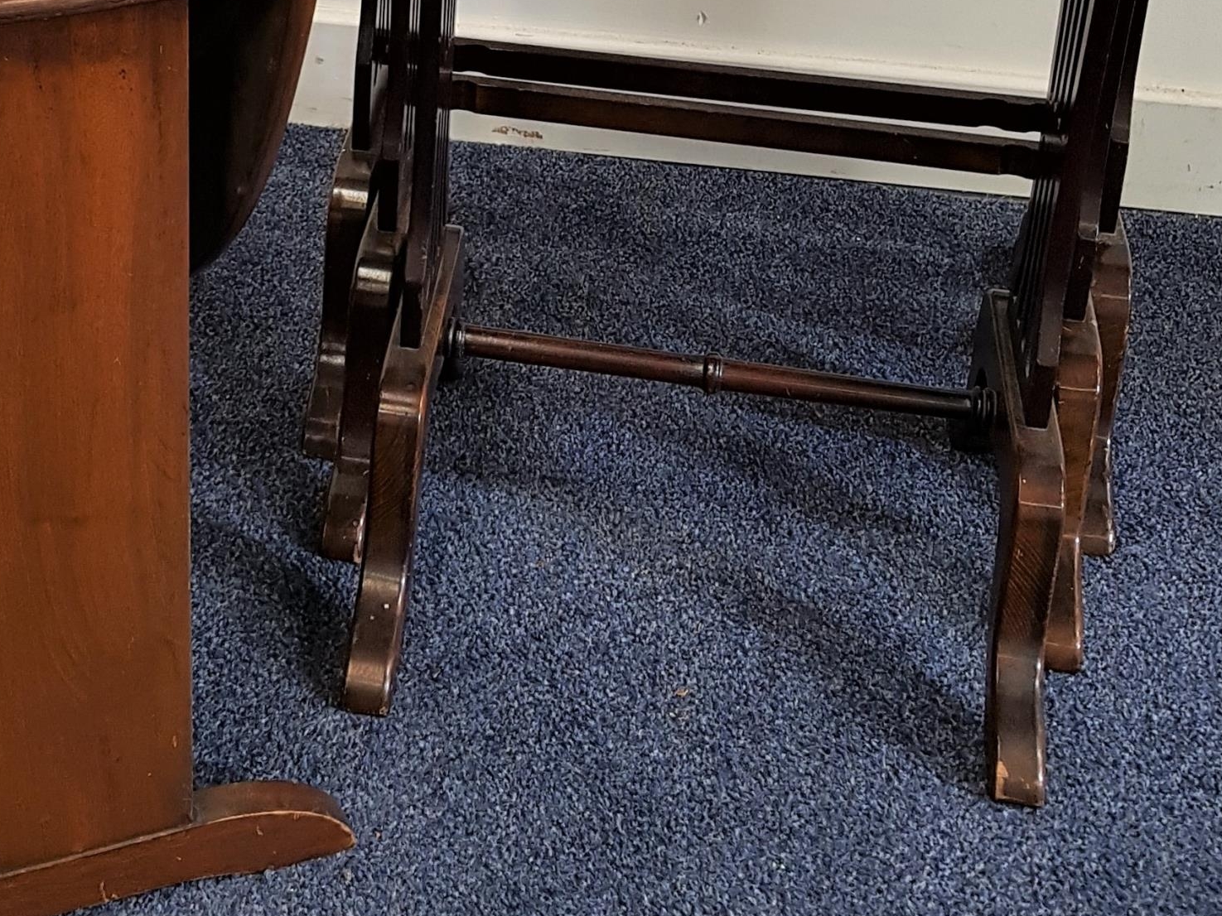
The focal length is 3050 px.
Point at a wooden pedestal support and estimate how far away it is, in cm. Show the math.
Pixel: (37, 481)
Opposite edges: (21, 26), (54, 912)
Apparent span = sqrt((54 - 21)**2 + (912 - 26)**2) = 887 px
Actual span ~ 37.6 cm
Distance from the camera = focal length * actual span / apparent span = 3050 * 37.6 / 887 = 129.3 cm
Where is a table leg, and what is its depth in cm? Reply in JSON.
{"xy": [1066, 270], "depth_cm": 147.5}
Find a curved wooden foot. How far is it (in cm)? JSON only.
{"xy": [73, 880], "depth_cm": 135.8}
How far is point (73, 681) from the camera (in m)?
1.32
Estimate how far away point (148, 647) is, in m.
1.33
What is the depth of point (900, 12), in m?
1.95
